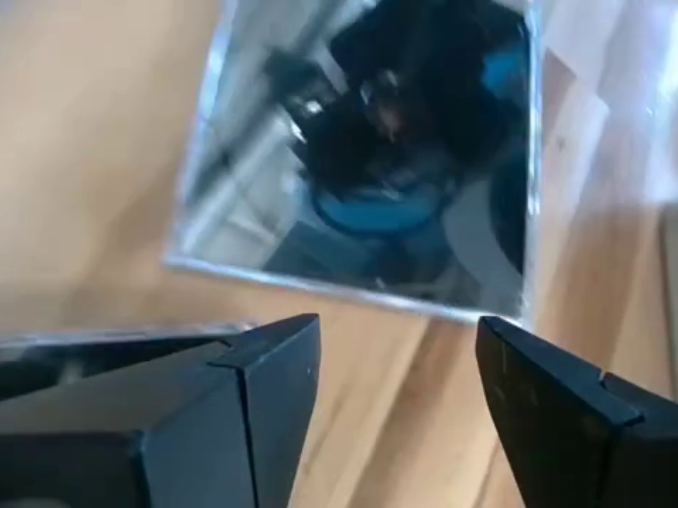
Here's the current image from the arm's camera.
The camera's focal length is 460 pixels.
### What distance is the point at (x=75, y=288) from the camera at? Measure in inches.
It's roughly 4.7 inches from the lens.

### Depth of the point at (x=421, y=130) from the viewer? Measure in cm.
I'd say 16.9 centimeters.

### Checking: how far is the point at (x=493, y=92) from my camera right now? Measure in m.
Roughly 0.187 meters.

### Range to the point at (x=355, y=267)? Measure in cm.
About 14.8 centimeters from the camera.

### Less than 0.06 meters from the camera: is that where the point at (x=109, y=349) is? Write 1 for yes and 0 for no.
0

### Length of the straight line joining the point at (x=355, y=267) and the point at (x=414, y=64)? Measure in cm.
About 8.5 centimeters.

